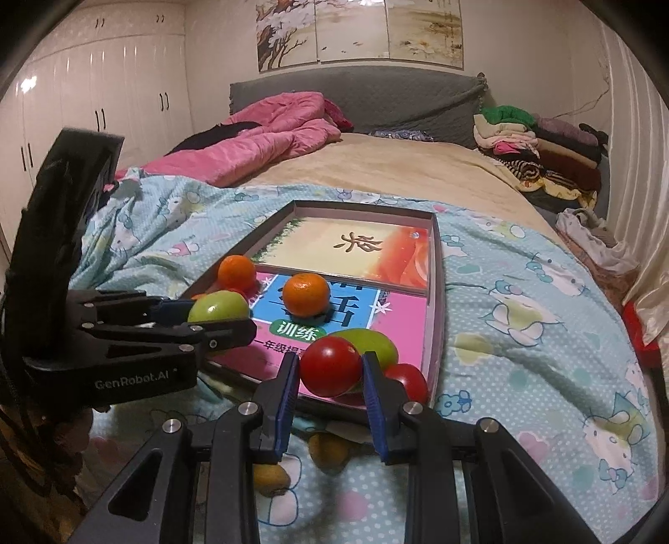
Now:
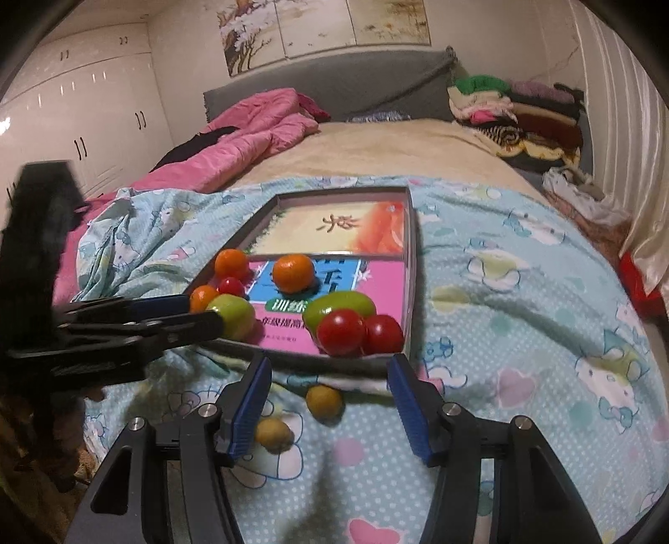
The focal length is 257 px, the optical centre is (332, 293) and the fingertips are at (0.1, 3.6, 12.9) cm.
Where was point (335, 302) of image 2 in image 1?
[351, 335]
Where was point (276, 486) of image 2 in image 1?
[266, 531]
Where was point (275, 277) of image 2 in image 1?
[286, 295]
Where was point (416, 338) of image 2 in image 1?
[434, 388]
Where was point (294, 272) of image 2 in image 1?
[309, 294]
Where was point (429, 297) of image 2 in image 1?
[452, 343]
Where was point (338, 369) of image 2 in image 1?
[349, 418]
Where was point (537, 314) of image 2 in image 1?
[558, 373]
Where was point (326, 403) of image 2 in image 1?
[330, 452]
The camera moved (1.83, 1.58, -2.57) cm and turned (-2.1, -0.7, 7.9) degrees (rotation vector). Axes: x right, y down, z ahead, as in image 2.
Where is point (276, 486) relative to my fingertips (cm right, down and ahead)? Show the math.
In image 1: (266, 531)
Lens distortion: too large to triangulate
Depth ≈ 13.2 cm
Right of the camera ≈ -3.7 cm
Down from the camera ≈ 12.7 cm
From the fingertips = (right, down, depth) - fingertips = (-3.7, 12.7, 13.2) - (0.1, 3.6, 12.9) = (-3.8, 9.1, 0.3) cm
Between the fingers? no
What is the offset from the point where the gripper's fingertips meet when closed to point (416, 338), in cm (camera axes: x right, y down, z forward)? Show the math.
In image 1: (434, 388)
Lens distortion: too large to triangulate
Depth ≈ 19.3 cm
Right of the camera ≈ 6.6 cm
Down from the camera ≈ 3.6 cm
From the fingertips = (right, down, depth) - fingertips = (6.6, 3.6, 19.3) - (0.1, 3.6, 12.9) = (6.5, 0.0, 6.4) cm
Between the fingers? no
